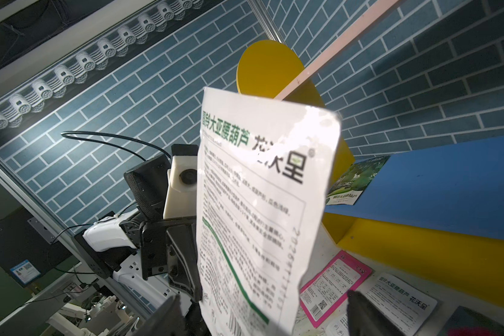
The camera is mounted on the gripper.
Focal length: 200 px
13cm forward along the gripper axis — would that still leave it short of the blue board at pixel 473,187?
Yes.

What's the horizontal offset of the blue board at pixel 473,187 from the tool tip in this view in cm?
30.6cm right.

